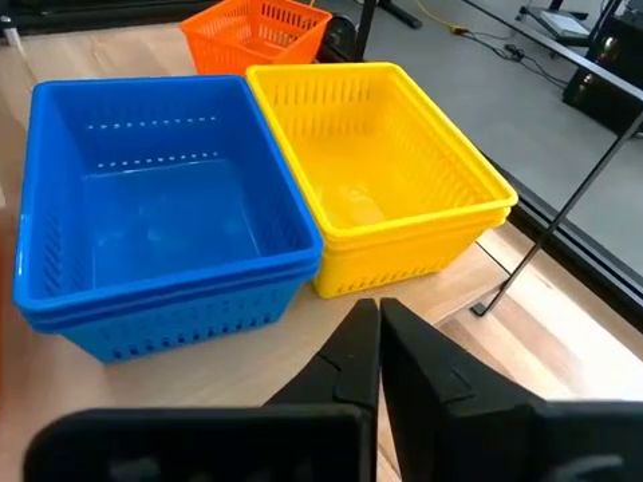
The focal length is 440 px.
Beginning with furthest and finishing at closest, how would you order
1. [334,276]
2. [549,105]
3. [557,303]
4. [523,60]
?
[523,60], [549,105], [557,303], [334,276]

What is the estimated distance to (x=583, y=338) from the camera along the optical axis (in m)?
0.309

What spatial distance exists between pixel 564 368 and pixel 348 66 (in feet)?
0.845

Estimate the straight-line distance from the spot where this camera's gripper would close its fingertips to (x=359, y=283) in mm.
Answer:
140

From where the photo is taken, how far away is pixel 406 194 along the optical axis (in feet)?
1.002

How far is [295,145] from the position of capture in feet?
1.076

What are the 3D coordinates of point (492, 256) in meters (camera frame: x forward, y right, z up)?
(0.303, 0.121, -0.011)

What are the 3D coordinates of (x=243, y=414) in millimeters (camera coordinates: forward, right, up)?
(36, -6, -14)

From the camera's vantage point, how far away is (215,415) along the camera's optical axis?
3.5cm

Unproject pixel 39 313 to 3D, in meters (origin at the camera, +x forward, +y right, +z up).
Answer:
(0.151, -0.095, -0.025)

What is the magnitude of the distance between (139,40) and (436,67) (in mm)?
2488

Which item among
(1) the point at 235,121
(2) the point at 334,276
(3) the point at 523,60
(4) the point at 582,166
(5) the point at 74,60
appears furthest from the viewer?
(3) the point at 523,60

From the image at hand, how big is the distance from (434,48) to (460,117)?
2.751 ft

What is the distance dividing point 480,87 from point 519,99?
0.779 feet

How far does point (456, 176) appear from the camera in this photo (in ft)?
0.859

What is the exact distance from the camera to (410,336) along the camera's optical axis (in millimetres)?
81

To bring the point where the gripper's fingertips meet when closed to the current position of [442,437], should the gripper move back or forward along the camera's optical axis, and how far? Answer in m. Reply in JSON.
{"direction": "back", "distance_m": 0.049}

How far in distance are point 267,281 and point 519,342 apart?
0.207m

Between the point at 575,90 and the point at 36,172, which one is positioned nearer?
the point at 36,172

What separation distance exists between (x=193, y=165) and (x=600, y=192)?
87.19 inches

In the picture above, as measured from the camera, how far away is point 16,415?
19.3 centimetres

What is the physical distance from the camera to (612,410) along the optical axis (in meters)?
0.035

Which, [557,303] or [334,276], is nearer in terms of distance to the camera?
[334,276]

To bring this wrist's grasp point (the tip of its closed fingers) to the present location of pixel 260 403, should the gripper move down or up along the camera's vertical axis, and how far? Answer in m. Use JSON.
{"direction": "down", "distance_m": 0.060}

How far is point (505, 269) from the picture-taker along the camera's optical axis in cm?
28.9

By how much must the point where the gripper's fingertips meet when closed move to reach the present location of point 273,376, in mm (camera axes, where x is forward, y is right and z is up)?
(112, -39, -50)

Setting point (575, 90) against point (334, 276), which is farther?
point (575, 90)
